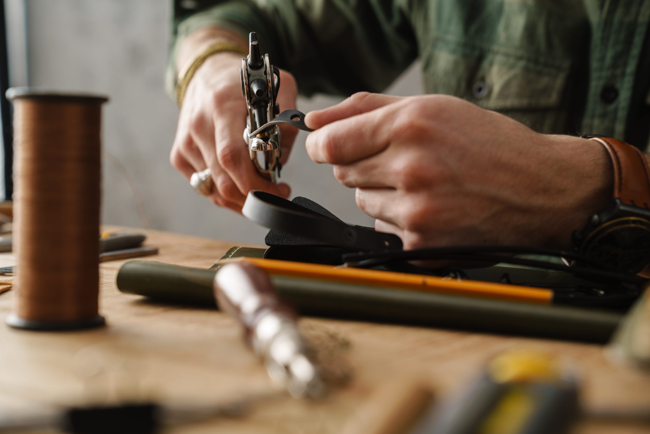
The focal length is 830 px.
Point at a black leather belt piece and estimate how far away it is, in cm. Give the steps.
Location: (313, 224)
Endpoints: (244, 204), (400, 248)
Span in pixels = √((400 - 244)² + (248 - 204)²) = 162 px
Actual span ≈ 8.9 cm
Distance from the camera = focal length × actual span / span in pixels = 830 × 8.9 / 162 = 45.6 cm
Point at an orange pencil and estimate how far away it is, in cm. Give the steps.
Location: (404, 280)
Endpoints: (227, 260), (552, 298)
Span in pixels = √((552 - 227)² + (298 - 260)²) = 327 px
Actual span ≈ 16.0 cm
Distance from the camera = focal length × actual span / span in pixels = 830 × 16.0 / 327 = 40.6 cm
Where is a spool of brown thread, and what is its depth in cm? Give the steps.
Location: (57, 209)
Endpoints: (55, 94), (57, 328)
Span in pixels = √((57 - 55)² + (328 - 94)²) = 234 px
Actual span ≈ 10.5 cm
Distance from the camera = focal length × actual span / span in pixels = 830 × 10.5 / 234 = 37.2 cm
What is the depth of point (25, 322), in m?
0.375
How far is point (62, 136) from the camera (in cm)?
36.5
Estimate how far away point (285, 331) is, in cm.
31.1
